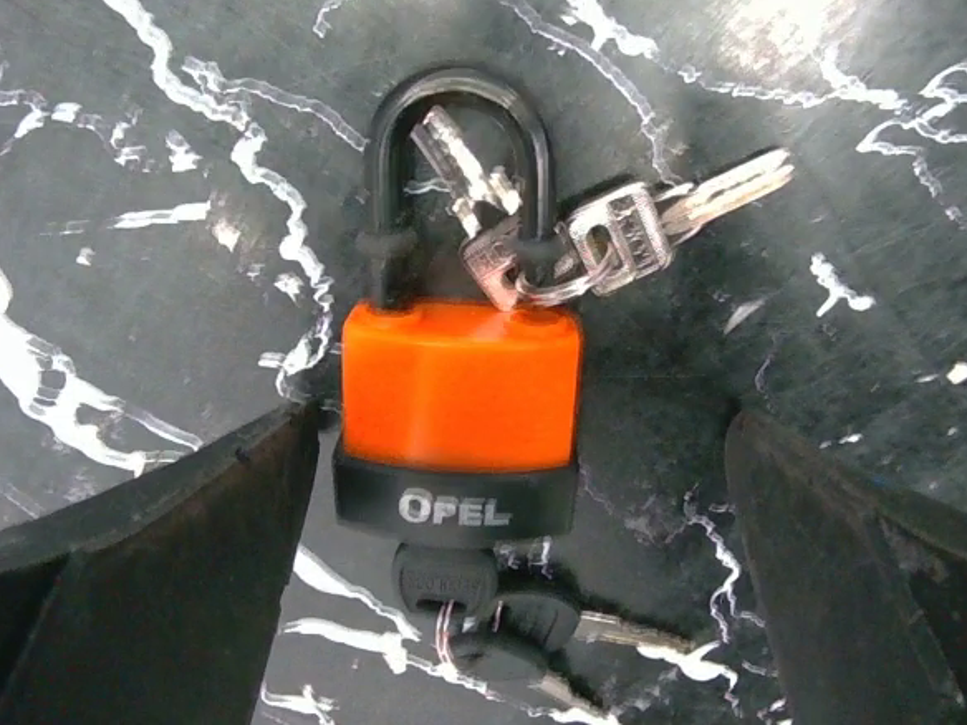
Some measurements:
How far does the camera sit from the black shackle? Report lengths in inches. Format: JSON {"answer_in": 4.6}
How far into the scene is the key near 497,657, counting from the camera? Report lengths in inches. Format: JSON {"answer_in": 6.6}
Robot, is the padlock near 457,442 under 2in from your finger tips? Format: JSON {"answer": true}
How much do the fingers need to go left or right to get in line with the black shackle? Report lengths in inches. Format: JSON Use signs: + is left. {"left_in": 0.4}
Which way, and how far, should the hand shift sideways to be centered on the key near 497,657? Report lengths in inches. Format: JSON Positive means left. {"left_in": 0.2}
